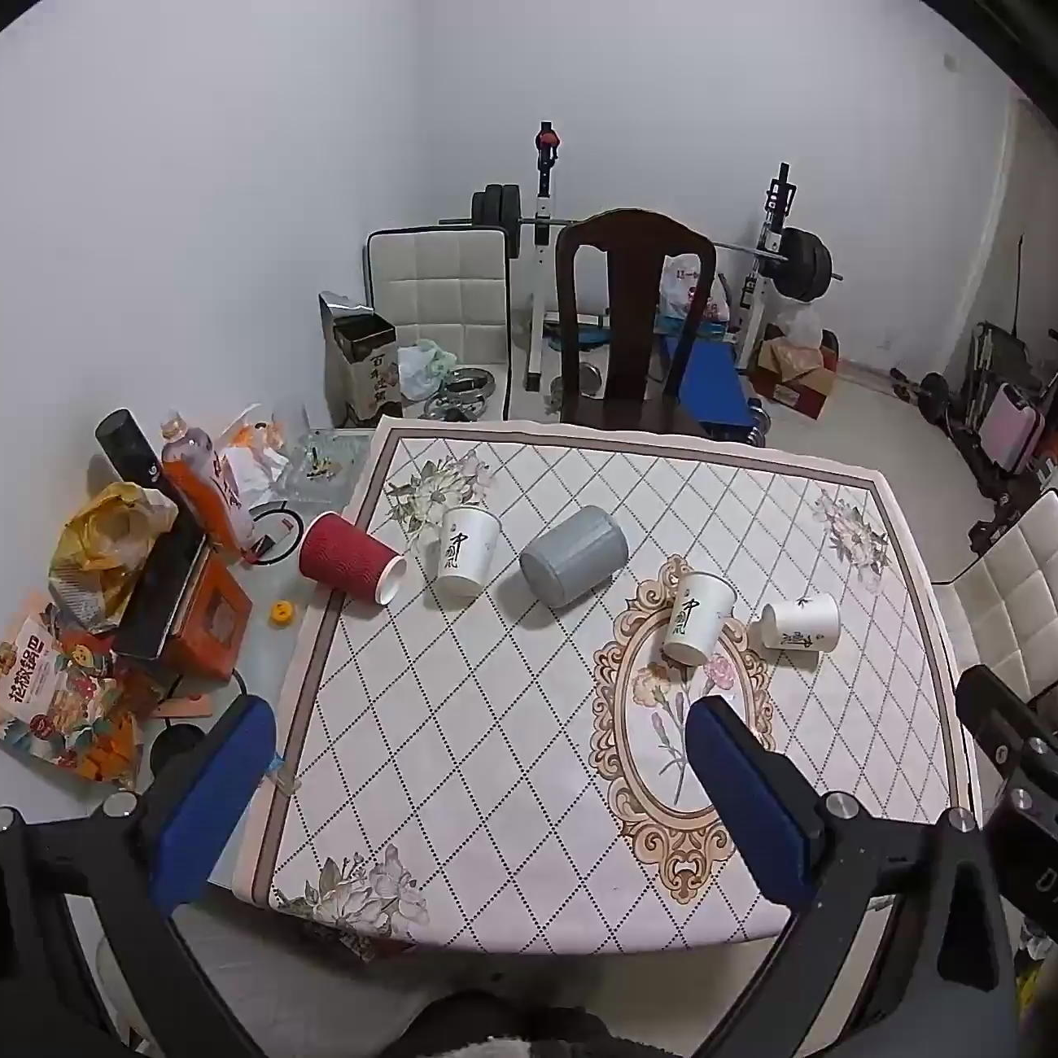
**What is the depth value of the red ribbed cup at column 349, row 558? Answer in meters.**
0.549

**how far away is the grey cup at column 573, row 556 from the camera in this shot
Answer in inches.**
20.8

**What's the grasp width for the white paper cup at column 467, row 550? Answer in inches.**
2.5

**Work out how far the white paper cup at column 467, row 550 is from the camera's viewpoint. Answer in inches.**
22.1

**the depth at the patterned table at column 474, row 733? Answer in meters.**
0.493

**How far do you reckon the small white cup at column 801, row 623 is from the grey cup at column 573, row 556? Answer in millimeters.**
283

